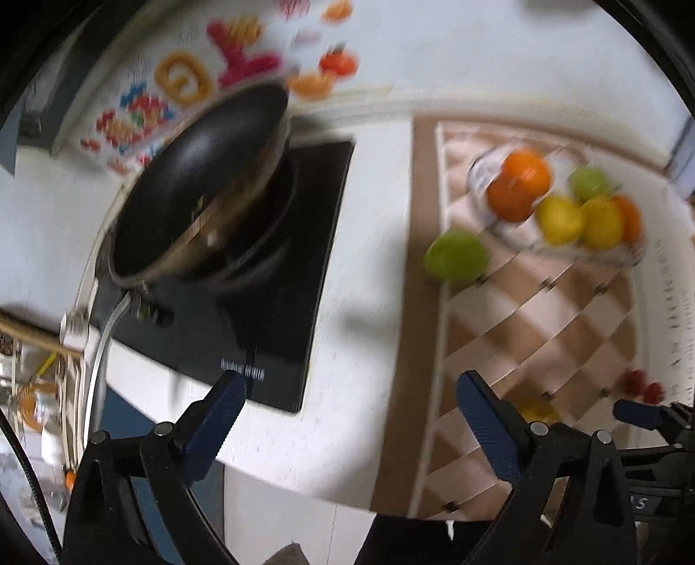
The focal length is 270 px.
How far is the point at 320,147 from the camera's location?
38.0 centimetres

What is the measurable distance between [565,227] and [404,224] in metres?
0.182

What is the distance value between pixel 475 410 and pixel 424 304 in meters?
0.179

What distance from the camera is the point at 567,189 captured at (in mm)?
242

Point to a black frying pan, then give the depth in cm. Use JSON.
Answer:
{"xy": [195, 187], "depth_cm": 33.8}

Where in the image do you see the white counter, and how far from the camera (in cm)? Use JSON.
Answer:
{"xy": [365, 244], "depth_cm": 30.2}

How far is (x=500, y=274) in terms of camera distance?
0.247m

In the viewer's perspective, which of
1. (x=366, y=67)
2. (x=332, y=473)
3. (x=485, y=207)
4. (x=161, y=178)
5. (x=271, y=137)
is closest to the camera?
(x=271, y=137)

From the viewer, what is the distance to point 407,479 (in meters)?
0.207

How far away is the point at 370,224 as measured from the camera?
0.309m

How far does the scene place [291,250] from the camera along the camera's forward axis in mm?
322

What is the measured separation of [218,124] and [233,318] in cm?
29.3

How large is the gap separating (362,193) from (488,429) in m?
0.312

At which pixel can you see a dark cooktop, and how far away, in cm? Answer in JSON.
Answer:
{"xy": [278, 278], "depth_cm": 31.3}

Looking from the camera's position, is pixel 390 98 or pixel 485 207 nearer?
pixel 485 207

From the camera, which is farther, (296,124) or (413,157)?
(296,124)

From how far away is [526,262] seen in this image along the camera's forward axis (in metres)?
0.242

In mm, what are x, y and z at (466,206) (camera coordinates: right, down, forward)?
(139, -106, 283)

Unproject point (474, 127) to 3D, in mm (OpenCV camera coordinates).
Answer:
(194, -261, 320)

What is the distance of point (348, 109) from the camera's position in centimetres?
36.8
